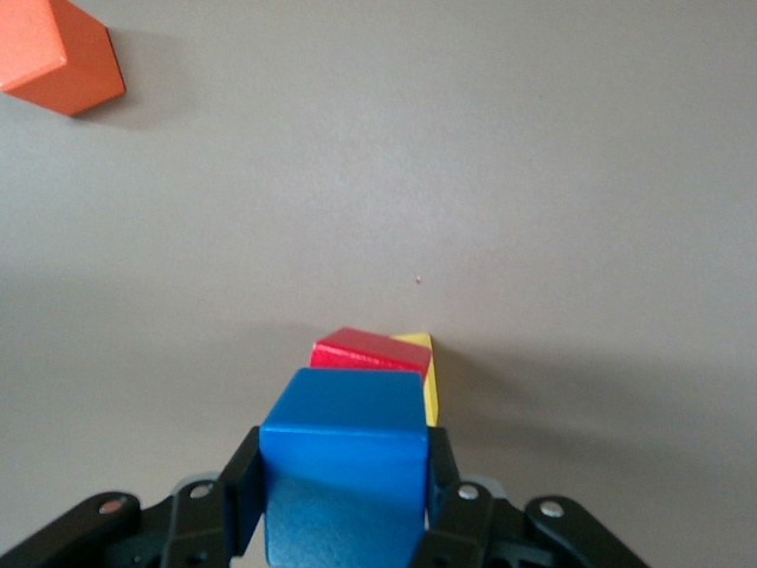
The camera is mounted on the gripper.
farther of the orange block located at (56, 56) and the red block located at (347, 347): orange block
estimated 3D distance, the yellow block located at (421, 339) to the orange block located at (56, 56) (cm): 27.8
